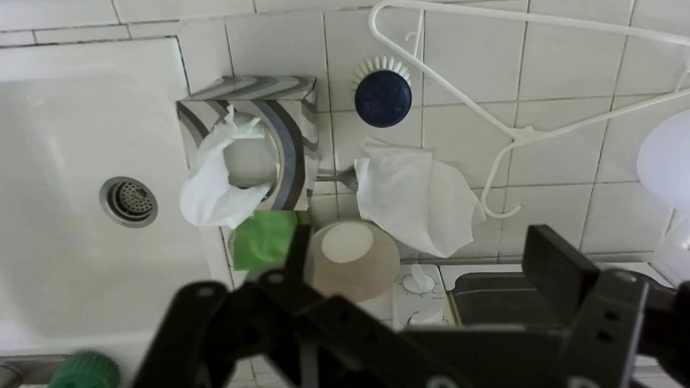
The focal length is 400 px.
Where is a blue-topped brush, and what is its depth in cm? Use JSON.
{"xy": [383, 99], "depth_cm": 40.0}
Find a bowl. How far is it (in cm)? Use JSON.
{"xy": [353, 269], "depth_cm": 55.4}
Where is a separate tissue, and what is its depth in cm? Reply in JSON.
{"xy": [415, 194], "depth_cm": 51.9}
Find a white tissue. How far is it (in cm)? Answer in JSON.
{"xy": [208, 182], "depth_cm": 30.6}
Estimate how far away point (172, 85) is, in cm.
47.3
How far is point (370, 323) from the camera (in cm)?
9.0
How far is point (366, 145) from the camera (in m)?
0.50
